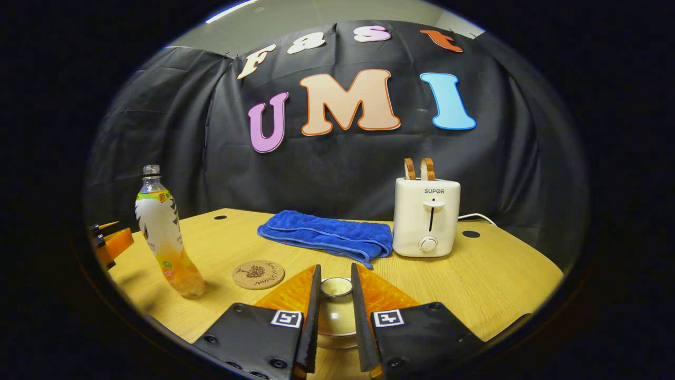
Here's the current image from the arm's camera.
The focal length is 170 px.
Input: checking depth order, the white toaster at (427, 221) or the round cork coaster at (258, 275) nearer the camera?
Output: the round cork coaster
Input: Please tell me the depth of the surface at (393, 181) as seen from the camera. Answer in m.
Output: roughly 0.634 m
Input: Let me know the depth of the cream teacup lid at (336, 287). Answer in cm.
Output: roughly 11.4 cm
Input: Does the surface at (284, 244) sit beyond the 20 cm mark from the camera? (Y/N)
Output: Y
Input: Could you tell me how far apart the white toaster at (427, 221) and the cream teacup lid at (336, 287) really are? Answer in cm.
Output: roughly 25.1 cm
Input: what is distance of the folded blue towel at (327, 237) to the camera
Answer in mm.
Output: roughly 376 mm
